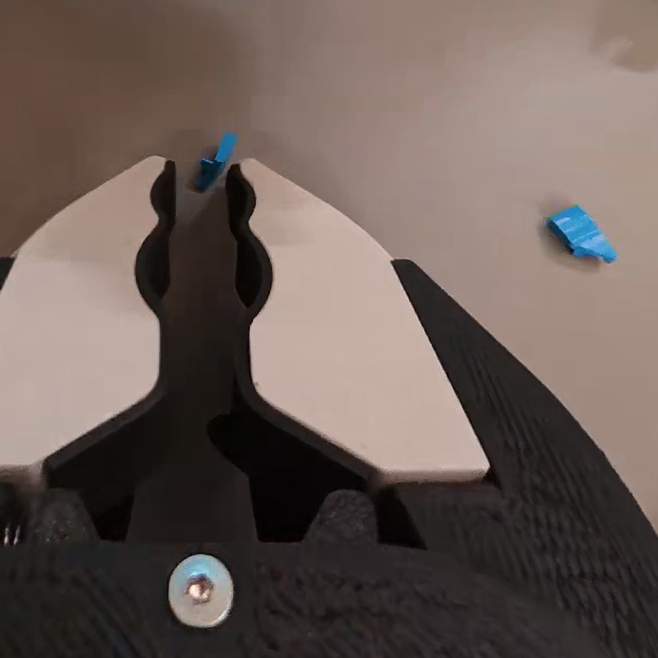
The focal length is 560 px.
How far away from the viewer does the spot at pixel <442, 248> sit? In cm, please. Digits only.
15.2
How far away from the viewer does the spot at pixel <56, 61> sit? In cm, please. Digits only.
13.4
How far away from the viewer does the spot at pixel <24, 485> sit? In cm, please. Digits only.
6.2
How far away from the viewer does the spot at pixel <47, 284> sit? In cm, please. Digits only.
8.3
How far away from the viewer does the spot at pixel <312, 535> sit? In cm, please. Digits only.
6.4
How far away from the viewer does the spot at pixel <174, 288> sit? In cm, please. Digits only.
14.0
